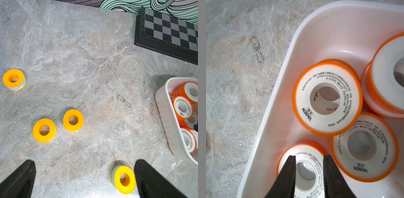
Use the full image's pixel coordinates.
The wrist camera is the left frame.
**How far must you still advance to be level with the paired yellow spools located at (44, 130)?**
7.4 inches in the pointing direction.

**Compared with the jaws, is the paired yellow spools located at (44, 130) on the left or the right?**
Pretty sure it's left.

